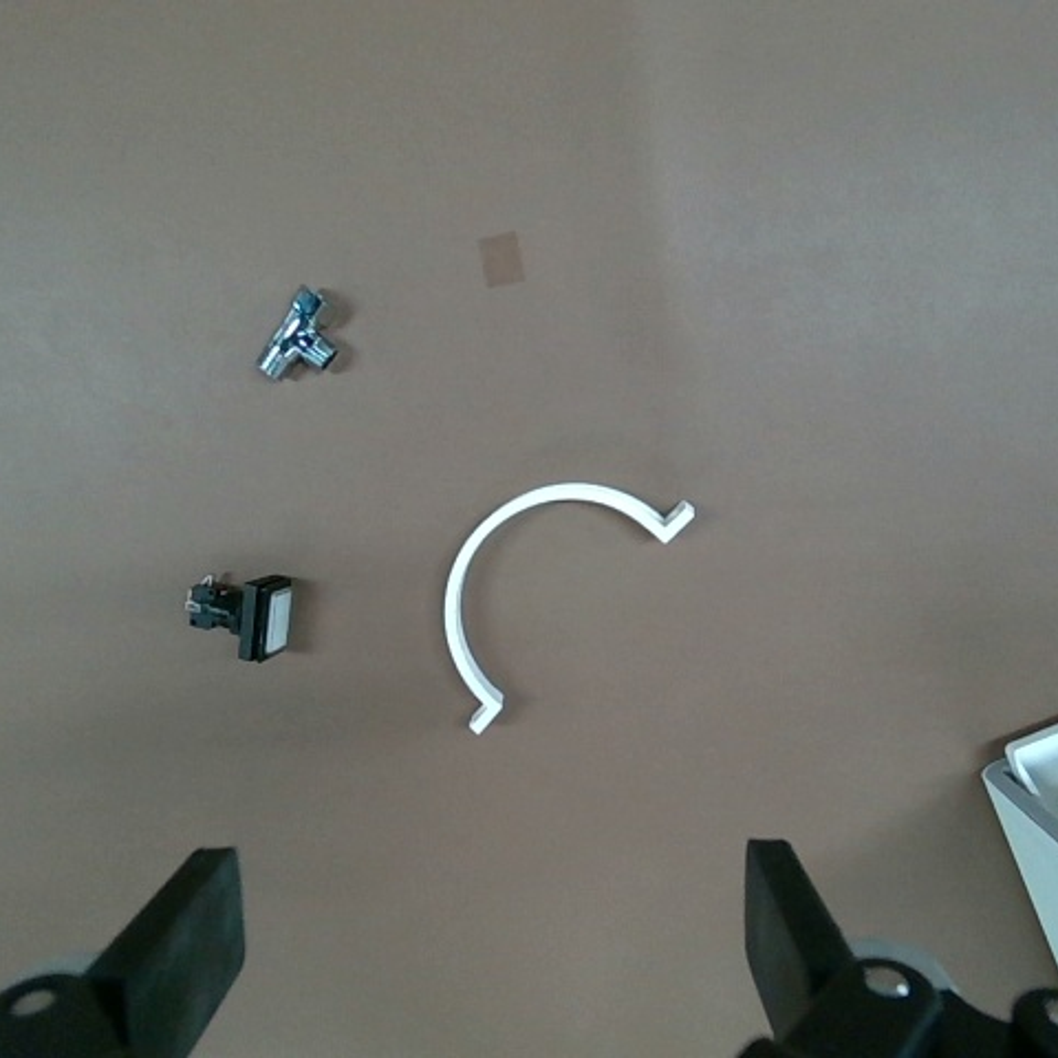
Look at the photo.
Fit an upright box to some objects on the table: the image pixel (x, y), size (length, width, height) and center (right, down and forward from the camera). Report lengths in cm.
- black electrical connector: [256, 611]; [6.4, 4.8, 3.3]; [-18.4, 5.4, 54.5] cm
- white curved plastic hook: [490, 697]; [19.4, 9.2, 2.1]; [0.4, 2.9, 53.9] cm

